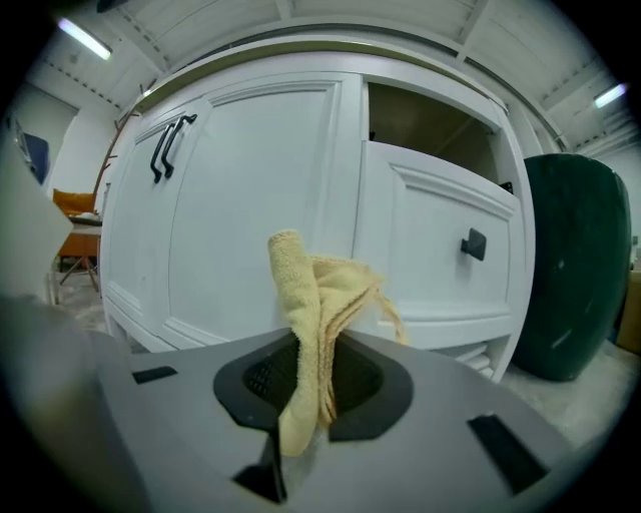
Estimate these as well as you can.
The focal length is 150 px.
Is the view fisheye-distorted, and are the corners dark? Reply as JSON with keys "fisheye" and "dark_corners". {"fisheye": true, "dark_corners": true}
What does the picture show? A gripper holds a pale yellow cloth in front of a white cabinet with dark handles, with a large dark green container to the right.
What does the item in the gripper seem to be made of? Soft, fuzzy fabric
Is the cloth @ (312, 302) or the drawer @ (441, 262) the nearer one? The cloth
